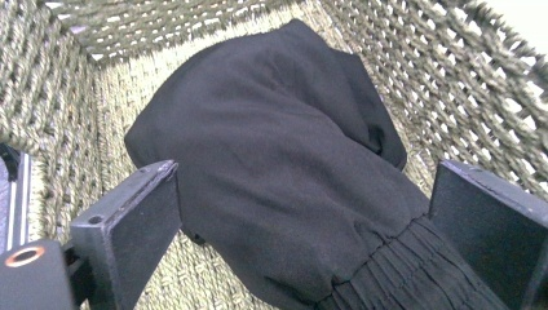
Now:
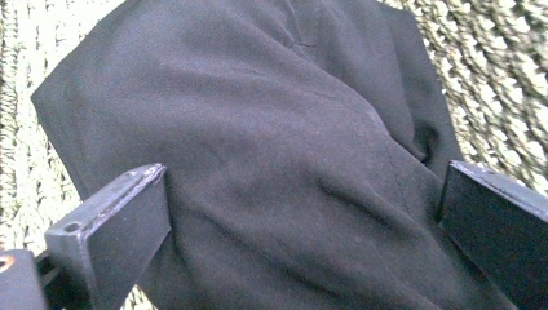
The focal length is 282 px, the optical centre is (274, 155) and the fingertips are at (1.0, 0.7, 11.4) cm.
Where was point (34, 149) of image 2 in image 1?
[121, 173]
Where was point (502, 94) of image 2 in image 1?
[420, 97]
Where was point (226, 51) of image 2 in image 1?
[236, 96]
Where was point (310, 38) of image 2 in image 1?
[290, 81]
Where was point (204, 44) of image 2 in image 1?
[224, 94]
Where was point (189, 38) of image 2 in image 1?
[215, 91]
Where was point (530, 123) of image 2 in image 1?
[437, 112]
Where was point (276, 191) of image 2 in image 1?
[277, 170]
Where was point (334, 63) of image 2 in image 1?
[304, 93]
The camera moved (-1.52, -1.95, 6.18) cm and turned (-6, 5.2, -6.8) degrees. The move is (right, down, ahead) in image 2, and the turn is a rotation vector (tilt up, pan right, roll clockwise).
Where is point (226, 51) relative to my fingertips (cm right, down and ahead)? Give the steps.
Same point in image 1: (236, 96)
Lens distortion: small
With the camera's turn undone = (236, 96) rotated by (6, -5.2, 6.8) degrees = (218, 57)
Shift in x = 218 - 226 = -8 px, too small to triangulate
Depth by eye ≈ 10.2 cm
Right of the camera = (x - centre x) · depth / focal length = (226 - 274) · 10.2 / 282 = -1.7 cm
Down from the camera = (y - centre y) · depth / focal length = (51 - 155) · 10.2 / 282 = -3.8 cm
Offset = (right, down, depth) - fingertips = (-1.7, -3.8, 10.2) - (1.0, 0.7, 11.4) = (-2.7, -4.5, -1.2) cm
If I closed now, would that point be between the fingertips? no
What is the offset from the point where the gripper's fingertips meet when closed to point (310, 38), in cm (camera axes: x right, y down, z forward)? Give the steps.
Same point in image 1: (290, 81)
Lens distortion: small
With the camera's turn undone = (290, 81) rotated by (6, -5.2, 6.8) degrees = (275, 50)
Shift in x = 275 - 310 = -35 px
Pixels from centre = 275 - 274 = 1 px
Depth = (focal length · move right - pixels from centre · move ahead) / shift = (282 · (-1.52) - 1 · 6.18) / (-35) = (-428.64 - 6.18) / (-35) = -434.82 / (-35) = 12.4 cm
Right of the camera = (x - centre x) · depth / focal length = (310 - 274) · 12.4 / 282 = 1.6 cm
Down from the camera = (y - centre y) · depth / focal length = (38 - 155) · 12.4 / 282 = -5.1 cm
Offset = (right, down, depth) - fingertips = (1.6, -5.1, 12.4) - (1.0, 0.7, 11.4) = (0.6, -5.8, 1.0) cm
If I closed now, would that point be between the fingertips? no
